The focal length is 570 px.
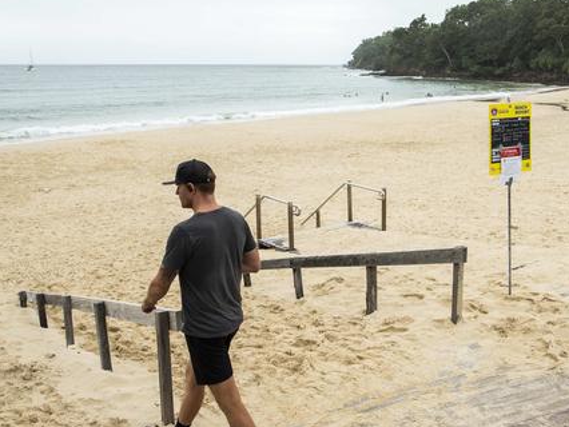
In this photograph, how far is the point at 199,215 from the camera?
3.25 meters

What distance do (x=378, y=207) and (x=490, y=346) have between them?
7467mm

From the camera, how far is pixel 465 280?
691 centimetres

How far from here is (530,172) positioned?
1455cm

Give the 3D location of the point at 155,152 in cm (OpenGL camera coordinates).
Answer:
(-506, 241, -2305)

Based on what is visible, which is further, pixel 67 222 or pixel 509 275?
pixel 67 222

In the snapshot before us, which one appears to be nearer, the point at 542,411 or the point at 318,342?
the point at 542,411

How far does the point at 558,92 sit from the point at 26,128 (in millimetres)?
43558

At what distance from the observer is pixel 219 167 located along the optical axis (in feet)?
64.3

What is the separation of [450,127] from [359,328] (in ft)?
78.2

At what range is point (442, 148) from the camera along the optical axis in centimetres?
2098

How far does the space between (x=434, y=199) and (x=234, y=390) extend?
1015cm

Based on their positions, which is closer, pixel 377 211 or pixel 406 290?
pixel 406 290

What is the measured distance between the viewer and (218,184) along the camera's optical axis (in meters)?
16.6

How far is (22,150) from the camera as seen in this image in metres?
24.7

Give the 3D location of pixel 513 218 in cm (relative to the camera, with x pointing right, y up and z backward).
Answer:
(423, -9, -1033)

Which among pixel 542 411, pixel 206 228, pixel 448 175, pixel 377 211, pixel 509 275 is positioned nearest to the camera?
pixel 206 228

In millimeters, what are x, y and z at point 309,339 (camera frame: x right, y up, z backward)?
(248, -1235, -5652)

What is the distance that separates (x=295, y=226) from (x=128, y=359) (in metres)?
6.01

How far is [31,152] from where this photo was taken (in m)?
23.7

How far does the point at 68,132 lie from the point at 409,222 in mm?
26207

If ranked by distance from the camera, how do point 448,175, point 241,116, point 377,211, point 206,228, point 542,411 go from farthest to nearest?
point 241,116
point 448,175
point 377,211
point 542,411
point 206,228

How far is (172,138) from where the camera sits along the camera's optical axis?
27.9 metres
